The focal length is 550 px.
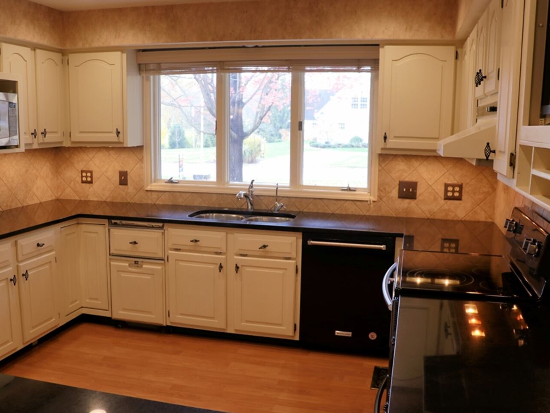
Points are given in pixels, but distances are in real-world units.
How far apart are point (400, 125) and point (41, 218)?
8.30 ft

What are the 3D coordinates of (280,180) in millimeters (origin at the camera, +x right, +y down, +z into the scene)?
(44, -203, 4227)

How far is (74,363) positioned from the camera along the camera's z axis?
348 cm

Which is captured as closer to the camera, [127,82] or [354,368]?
[354,368]

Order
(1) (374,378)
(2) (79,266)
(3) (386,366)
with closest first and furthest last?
(1) (374,378) → (3) (386,366) → (2) (79,266)

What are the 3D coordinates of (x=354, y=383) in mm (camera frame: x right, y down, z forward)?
(473, 1057, 3274)

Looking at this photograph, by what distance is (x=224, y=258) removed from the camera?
3734mm

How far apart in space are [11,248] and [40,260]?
1.01 feet

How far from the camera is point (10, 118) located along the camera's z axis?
3.41 metres

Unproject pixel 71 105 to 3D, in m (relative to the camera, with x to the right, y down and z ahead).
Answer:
(-1.58, -0.79, 4.24)

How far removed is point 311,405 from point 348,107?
6.92 feet

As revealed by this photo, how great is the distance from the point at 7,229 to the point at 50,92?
1.24 meters

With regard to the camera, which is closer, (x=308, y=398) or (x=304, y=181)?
(x=308, y=398)

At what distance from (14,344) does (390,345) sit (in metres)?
2.38

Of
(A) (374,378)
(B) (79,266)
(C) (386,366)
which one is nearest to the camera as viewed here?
(A) (374,378)

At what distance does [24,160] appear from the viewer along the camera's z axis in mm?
4202

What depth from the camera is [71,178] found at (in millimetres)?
4553

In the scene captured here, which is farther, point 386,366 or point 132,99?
point 132,99

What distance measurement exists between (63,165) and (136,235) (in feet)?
3.81

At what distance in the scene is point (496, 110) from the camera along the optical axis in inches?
94.0

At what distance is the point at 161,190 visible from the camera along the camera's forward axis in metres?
4.40

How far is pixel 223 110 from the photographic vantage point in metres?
4.22

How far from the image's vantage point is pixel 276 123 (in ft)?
13.7
